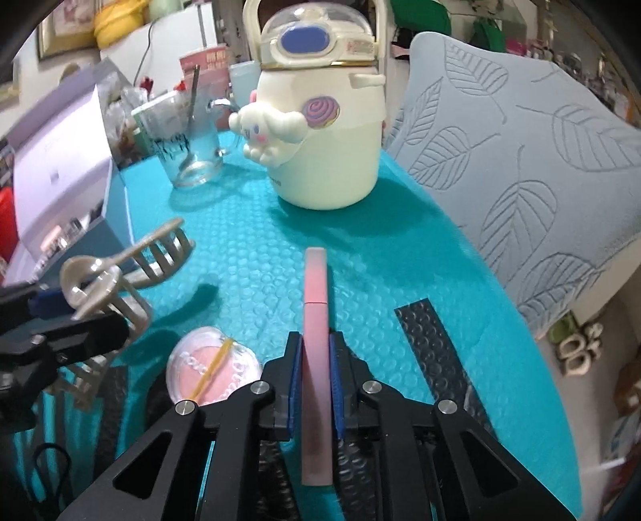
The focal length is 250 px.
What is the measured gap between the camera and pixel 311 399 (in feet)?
0.331

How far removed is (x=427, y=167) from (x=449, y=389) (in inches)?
12.28

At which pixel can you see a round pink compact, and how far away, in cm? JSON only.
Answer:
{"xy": [208, 369], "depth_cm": 11.0}

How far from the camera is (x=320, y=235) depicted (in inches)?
7.18

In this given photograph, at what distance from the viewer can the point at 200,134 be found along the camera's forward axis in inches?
8.21

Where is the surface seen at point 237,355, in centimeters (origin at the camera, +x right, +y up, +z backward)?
(-3.9, -4.1, -11.6)

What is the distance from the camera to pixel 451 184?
0.272 m

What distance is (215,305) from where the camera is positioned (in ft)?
0.491

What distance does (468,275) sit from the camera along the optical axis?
14.8cm

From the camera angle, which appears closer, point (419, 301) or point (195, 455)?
point (195, 455)

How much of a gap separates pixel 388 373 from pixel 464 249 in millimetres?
112

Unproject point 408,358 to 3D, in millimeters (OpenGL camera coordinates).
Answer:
(50, -46, -121)

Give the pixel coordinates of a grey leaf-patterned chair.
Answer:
(521, 160)

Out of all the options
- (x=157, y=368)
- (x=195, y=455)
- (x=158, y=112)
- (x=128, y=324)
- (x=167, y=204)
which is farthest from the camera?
(x=167, y=204)

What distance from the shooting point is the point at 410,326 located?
13.2 centimetres

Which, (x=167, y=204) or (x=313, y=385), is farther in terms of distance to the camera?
(x=167, y=204)

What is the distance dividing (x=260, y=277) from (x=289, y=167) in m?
0.077

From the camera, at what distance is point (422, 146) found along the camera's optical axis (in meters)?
0.317

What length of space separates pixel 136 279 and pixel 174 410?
0.090 meters

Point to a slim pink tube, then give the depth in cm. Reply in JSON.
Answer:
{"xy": [315, 305], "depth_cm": 12.9}
